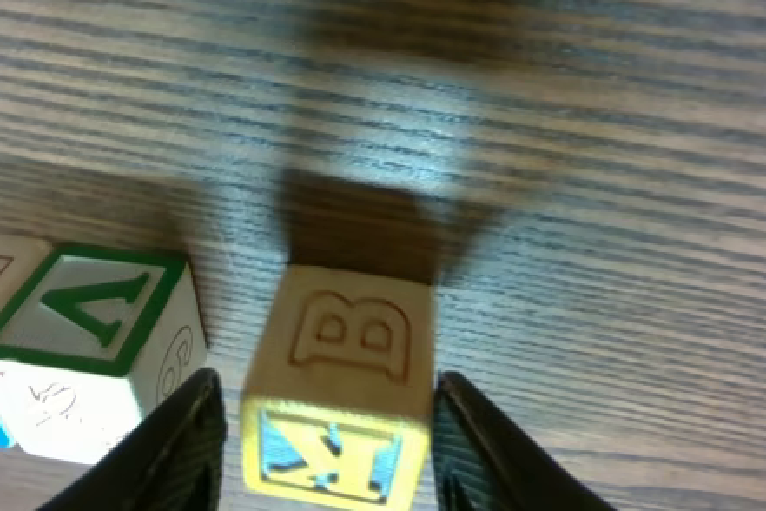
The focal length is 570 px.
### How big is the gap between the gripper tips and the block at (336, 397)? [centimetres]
1.3 centimetres

